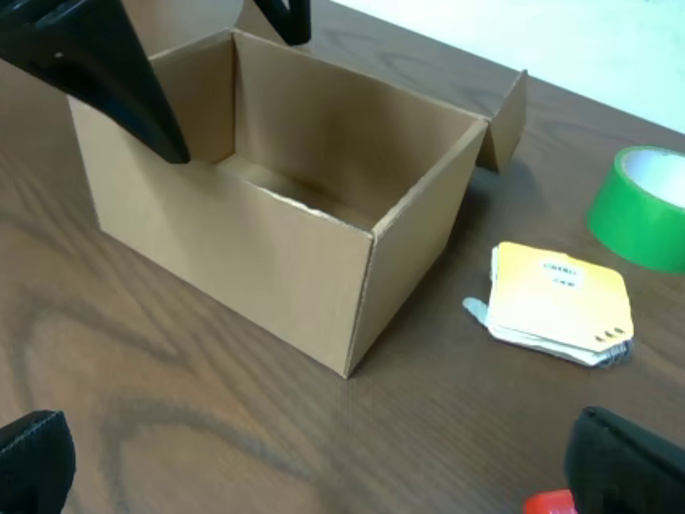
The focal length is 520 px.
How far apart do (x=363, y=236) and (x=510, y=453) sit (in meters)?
0.13

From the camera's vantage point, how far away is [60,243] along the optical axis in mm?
324

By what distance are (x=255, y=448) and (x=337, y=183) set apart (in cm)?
20.9

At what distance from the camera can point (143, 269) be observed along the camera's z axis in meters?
0.32

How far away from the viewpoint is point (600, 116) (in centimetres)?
55.3

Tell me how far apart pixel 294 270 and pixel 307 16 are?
0.12 meters

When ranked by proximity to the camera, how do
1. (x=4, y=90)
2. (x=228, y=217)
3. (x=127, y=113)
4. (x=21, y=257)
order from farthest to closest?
1. (x=4, y=90)
2. (x=21, y=257)
3. (x=228, y=217)
4. (x=127, y=113)

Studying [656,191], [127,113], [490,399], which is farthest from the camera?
[656,191]

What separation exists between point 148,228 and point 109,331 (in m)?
0.07

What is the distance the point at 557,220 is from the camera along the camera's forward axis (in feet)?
1.34

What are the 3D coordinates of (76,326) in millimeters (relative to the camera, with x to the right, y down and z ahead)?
(-147, 39, 279)

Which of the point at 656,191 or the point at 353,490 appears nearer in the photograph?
the point at 353,490

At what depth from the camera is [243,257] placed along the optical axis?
0.888 feet

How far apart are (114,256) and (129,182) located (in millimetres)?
58

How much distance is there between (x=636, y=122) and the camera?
553 millimetres

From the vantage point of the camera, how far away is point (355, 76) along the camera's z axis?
1.112 feet

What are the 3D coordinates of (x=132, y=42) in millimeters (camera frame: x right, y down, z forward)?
(-71, -73, 173)

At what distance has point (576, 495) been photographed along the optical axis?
0.09 metres

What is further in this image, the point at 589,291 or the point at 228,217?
the point at 589,291

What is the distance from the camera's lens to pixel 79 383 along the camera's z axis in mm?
254

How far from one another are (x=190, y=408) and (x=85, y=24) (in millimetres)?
175

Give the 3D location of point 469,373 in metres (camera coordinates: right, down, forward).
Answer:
(0.069, 0.064, 0.291)

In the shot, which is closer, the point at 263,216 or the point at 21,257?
the point at 263,216
